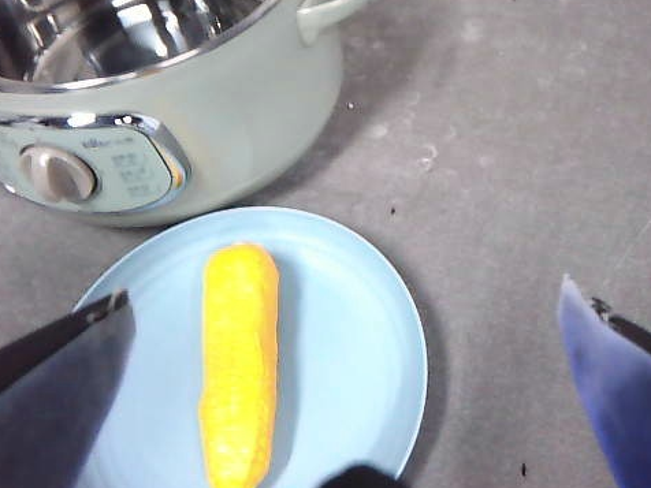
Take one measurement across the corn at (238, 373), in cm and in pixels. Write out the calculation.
True span ~ 3.5 cm
Opposite edges: (203, 373), (274, 375)
Apparent span = sqrt((274 - 203)**2 + (375 - 373)**2) = 71 px
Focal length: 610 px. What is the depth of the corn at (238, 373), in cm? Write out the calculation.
Depth = focal length * true span / apparent span = 610 * 3.5 / 71 = 30.1 cm
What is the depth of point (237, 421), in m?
0.286
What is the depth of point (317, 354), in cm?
33.6
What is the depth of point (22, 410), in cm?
9.1
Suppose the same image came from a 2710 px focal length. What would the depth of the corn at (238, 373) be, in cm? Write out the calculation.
Depth = focal length * true span / apparent span = 2710 * 3.5 / 71 = 133.6 cm
